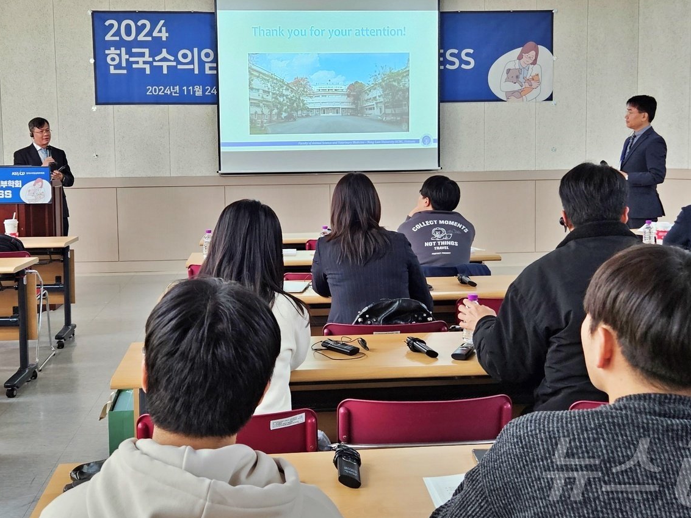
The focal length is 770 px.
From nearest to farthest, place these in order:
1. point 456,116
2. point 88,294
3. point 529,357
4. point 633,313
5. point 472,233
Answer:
point 633,313 → point 529,357 → point 472,233 → point 88,294 → point 456,116

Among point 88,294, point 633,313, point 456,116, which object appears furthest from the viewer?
point 456,116

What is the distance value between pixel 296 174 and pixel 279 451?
23.3 ft

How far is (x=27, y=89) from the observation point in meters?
8.67

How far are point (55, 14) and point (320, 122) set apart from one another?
3.17m

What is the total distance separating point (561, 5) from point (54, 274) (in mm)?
6502

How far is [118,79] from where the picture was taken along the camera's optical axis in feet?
28.5

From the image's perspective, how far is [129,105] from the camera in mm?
8768

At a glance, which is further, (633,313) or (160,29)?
(160,29)

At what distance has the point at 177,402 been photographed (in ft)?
3.49

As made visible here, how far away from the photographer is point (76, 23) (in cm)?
860

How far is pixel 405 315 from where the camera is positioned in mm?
3264

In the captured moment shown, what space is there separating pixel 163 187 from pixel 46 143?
5.59ft

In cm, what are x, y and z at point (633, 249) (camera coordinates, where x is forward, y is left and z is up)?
(115, -43, 1)

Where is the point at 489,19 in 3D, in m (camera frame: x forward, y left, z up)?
(8.92, -1.69, 2.80)

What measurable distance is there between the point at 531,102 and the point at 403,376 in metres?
7.27

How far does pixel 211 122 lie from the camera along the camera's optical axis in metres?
8.86

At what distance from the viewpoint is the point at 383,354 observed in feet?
9.08

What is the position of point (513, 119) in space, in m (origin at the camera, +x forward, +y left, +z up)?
(9.17, -2.01, 1.68)

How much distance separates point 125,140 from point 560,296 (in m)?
7.48

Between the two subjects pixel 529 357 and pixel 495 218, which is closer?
pixel 529 357

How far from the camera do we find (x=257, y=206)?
2.55 meters
